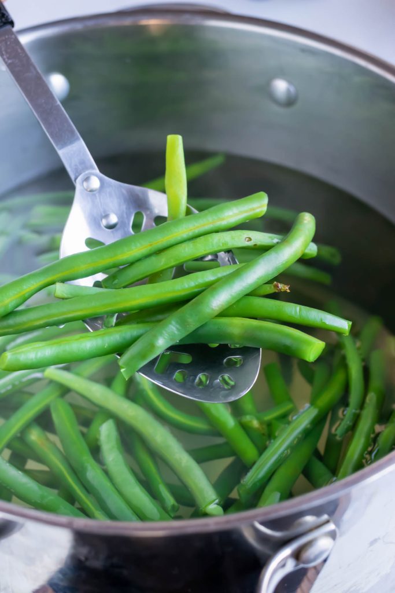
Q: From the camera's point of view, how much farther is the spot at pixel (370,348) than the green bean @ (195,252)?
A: 68 mm
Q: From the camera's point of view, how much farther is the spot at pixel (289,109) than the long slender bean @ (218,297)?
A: 126 mm
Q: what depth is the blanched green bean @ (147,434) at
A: 417 mm
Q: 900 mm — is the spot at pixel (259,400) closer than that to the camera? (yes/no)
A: Yes
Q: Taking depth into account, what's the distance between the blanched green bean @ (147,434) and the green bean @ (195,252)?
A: 84 mm
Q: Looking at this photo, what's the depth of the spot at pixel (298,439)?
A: 427 mm
